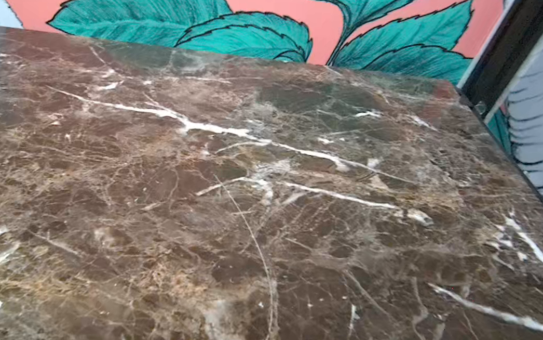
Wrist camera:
Is the surface at (364, 227) nearer to the camera than the surface at (350, 41), or the other way round?
A. the surface at (364, 227)
B. the surface at (350, 41)
A. the surface at (364, 227)
Depth estimate for the surface at (239, 121), please.
A. 32 cm
B. 16 cm
A. 32 cm
Is it the case that the surface at (47, 50) lies farther from the camera than the surface at (281, 268)?
A. Yes
B. No
A. Yes
Guess how far the surface at (0, 218) is from the lens.
A. 28 cm
B. 19 cm
C. 59 cm
D. 41 cm
B. 19 cm
